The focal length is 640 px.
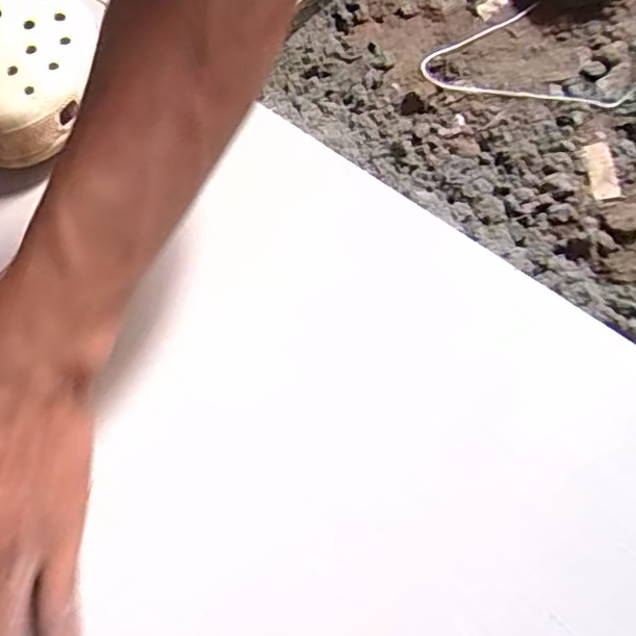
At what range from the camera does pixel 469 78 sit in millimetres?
467

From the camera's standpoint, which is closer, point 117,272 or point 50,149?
point 117,272

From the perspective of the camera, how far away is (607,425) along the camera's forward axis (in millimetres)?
410

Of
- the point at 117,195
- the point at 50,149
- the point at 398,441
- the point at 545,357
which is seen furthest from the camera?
the point at 398,441

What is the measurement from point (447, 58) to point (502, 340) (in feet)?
0.707

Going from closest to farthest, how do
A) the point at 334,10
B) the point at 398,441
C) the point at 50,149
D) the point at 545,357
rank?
the point at 50,149
the point at 545,357
the point at 334,10
the point at 398,441

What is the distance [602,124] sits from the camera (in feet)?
1.483

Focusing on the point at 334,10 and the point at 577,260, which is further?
the point at 334,10

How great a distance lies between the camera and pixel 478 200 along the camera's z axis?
1.361 feet

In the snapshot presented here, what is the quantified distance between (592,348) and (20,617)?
31.5cm

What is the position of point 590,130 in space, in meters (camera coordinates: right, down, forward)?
(0.181, -0.126, 0.442)

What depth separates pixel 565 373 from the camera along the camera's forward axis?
15.82 inches

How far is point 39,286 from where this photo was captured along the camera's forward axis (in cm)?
25.3

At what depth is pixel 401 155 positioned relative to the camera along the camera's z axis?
1.380 ft

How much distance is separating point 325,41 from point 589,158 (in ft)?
0.655

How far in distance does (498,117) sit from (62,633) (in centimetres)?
40.3

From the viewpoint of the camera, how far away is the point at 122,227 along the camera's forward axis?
0.820 ft

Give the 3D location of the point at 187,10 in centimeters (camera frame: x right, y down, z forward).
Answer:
(-4.9, -11.7, 23.4)

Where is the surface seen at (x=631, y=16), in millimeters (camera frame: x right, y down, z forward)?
(230, -224, 487)

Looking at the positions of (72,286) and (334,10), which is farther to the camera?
(334,10)

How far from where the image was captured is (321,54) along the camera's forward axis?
0.453 metres

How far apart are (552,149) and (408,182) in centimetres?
10.8

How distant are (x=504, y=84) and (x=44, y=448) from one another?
0.388 meters
